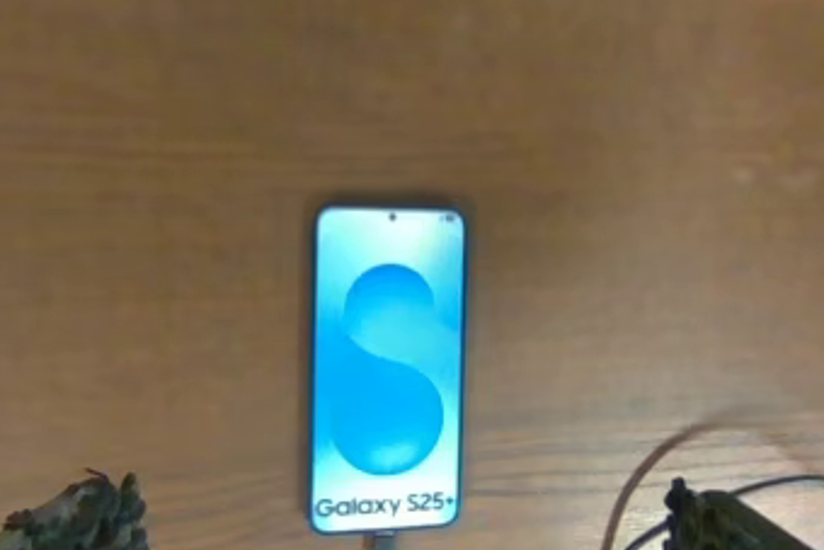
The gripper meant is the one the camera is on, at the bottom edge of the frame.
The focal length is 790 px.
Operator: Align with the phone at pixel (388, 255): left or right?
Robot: Left.
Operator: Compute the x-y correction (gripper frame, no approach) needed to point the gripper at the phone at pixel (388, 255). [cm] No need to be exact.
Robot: Left 2 centimetres and down 10 centimetres.
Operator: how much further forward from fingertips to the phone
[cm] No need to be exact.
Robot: About 27 centimetres.
